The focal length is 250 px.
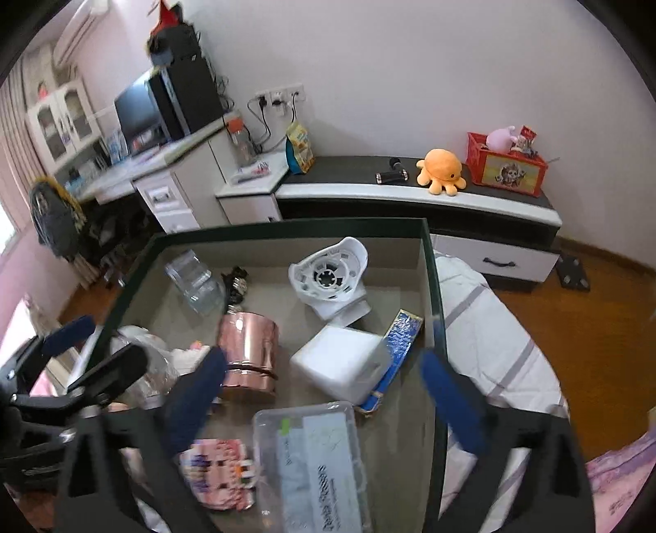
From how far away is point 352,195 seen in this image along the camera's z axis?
0.86 m

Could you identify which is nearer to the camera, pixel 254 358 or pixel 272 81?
pixel 254 358

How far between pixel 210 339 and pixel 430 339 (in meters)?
0.18

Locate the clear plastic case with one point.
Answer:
(311, 463)

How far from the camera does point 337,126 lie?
100.2cm

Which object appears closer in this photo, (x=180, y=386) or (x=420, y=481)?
(x=180, y=386)

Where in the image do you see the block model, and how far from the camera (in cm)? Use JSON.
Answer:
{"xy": [221, 471], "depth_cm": 11.2}

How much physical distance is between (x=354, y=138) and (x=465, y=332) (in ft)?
3.63

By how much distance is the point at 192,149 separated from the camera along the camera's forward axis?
84.5cm

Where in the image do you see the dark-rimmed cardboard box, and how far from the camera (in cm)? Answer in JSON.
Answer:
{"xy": [426, 254], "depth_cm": 17.0}

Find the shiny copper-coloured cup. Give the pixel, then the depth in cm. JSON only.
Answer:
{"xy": [248, 352], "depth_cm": 14.7}

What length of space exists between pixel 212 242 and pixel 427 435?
0.794 ft

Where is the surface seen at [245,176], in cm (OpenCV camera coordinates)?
(-35.3, -47.6, 104.4)

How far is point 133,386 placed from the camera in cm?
14.0

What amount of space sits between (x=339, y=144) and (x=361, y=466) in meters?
1.22

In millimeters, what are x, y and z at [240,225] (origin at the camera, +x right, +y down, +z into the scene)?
(-75, -50, 215)

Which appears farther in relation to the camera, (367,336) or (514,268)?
(514,268)

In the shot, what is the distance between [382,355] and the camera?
143mm

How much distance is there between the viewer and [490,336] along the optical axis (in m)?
0.16

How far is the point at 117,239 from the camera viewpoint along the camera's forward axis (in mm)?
1241

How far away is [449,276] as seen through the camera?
0.21 m
